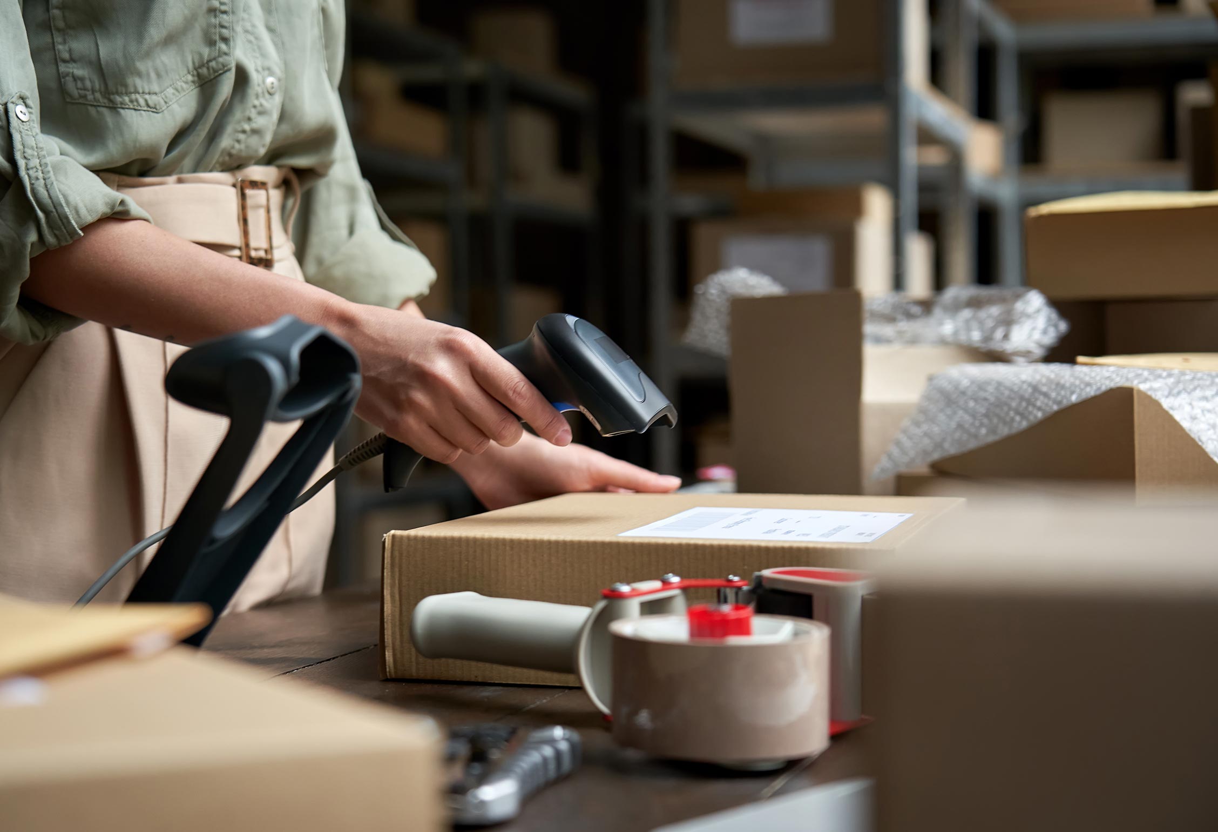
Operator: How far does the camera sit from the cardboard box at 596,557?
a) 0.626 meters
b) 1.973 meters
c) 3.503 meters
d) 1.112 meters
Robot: d
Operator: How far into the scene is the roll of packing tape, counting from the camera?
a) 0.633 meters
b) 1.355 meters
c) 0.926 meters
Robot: c
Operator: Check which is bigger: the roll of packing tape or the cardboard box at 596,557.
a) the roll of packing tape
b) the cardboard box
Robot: b
